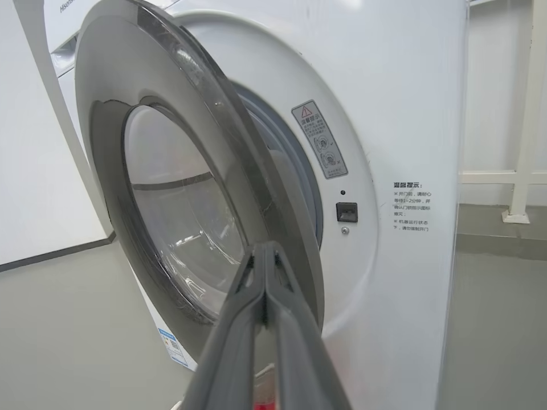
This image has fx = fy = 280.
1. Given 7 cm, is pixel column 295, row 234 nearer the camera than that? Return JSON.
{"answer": false}
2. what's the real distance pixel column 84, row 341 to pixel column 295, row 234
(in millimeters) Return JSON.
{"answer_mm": 1007}
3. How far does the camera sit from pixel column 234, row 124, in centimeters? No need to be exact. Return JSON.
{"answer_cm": 15}
